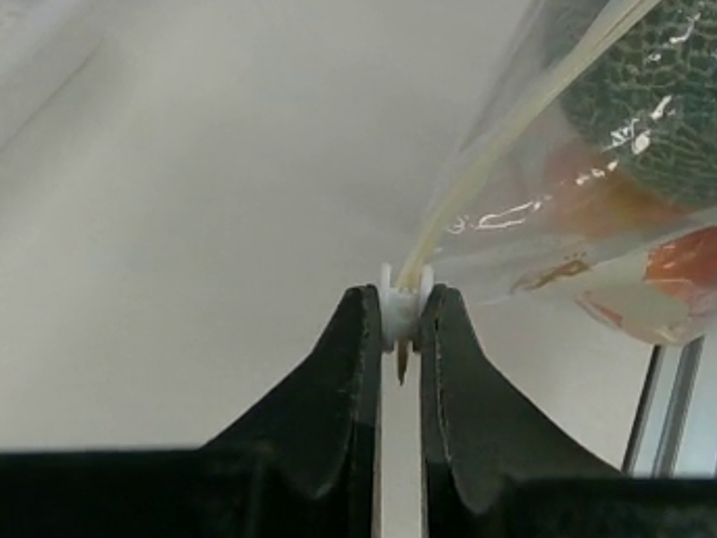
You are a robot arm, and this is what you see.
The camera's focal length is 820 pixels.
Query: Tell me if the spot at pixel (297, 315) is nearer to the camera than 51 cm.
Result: Yes
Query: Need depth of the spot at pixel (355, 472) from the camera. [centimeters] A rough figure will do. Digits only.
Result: 8
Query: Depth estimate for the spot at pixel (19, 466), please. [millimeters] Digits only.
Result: 36
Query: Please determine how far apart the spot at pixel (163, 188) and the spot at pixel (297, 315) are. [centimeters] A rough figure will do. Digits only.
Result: 9
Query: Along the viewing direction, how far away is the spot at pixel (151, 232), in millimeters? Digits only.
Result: 399
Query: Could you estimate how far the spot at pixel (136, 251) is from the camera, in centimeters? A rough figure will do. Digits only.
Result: 39
